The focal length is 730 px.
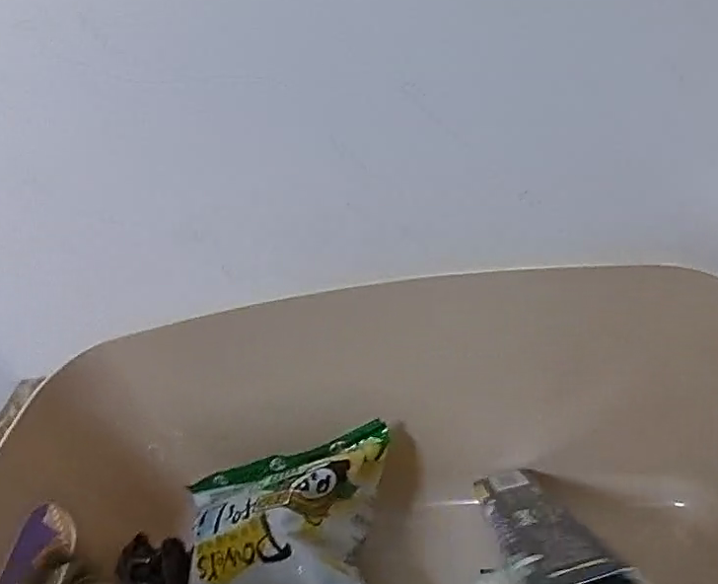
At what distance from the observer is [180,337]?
297 mm

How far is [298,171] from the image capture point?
370 millimetres

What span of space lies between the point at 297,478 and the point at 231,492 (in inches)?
1.43

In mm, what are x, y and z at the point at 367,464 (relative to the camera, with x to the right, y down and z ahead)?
(3, 66, 280)

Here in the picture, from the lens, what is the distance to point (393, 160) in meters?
0.360

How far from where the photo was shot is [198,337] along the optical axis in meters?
0.295

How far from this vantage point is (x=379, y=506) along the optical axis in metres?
0.300

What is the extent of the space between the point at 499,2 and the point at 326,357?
17.9 centimetres

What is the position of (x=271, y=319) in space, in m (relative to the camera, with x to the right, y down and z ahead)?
(-0.033, 0.010, 0.279)

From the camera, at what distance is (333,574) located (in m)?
0.260

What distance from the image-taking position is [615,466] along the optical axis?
0.267 m

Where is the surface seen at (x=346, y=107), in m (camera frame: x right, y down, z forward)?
(-0.008, -0.088, 0.342)

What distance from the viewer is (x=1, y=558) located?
0.867ft

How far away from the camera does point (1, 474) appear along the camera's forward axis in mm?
272

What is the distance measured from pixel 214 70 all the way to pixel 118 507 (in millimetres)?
204
